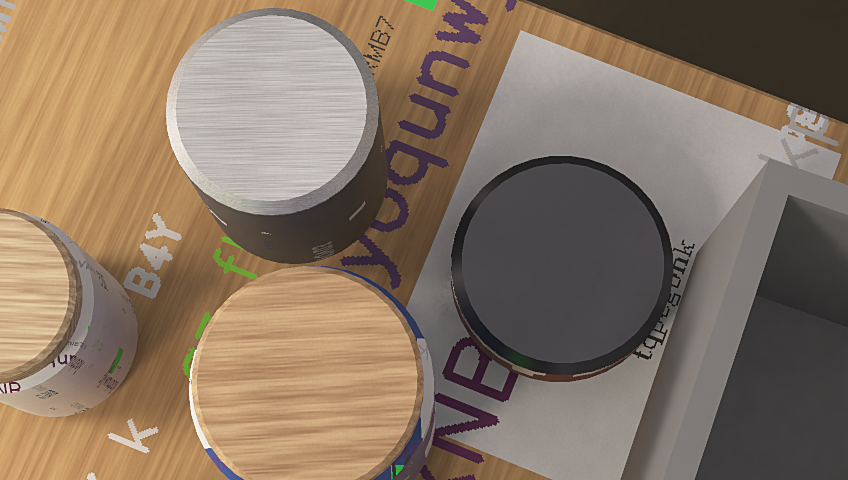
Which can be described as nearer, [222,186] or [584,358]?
[222,186]

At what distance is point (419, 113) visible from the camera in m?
0.753

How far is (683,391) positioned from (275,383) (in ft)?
0.426

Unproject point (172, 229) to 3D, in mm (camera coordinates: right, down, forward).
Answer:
(-101, -4, 746)

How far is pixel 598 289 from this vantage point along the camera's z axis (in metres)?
0.704

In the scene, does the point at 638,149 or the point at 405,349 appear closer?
the point at 405,349

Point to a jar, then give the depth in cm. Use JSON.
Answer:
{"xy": [313, 381], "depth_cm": 59.3}

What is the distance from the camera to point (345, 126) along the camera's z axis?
25.17 inches

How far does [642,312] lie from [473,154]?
100 mm

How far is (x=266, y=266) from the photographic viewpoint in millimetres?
743

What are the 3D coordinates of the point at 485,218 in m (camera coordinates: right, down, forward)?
(0.023, -0.008, 0.709)

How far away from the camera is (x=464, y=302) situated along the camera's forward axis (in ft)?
2.315

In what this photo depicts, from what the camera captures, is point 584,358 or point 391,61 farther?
point 391,61

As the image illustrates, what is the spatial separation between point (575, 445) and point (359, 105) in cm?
17.5

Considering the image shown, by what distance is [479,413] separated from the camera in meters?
0.731

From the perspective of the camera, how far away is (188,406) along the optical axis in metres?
0.733

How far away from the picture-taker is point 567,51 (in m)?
0.757

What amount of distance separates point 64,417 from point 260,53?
18.2cm
